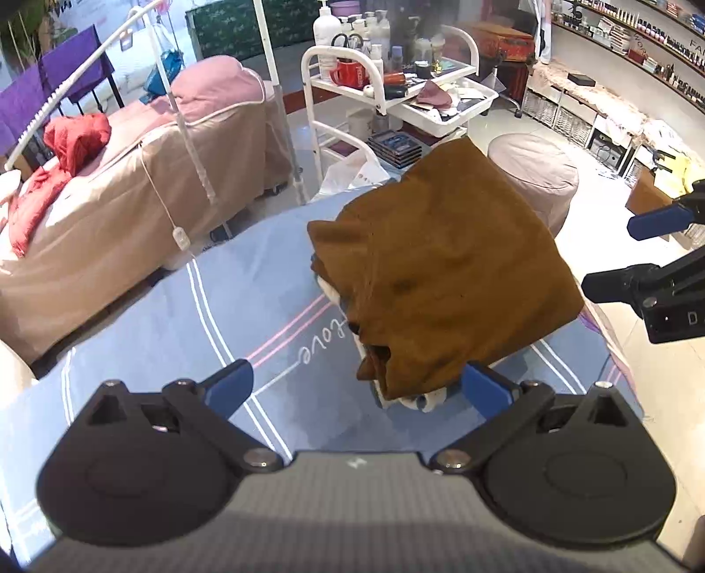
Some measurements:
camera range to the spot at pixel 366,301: 29.0 cm
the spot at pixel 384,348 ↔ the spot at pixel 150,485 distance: 24.2 cm
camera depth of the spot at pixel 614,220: 125.5 cm
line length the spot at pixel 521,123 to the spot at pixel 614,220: 92.0 cm
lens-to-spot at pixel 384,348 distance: 27.9 cm
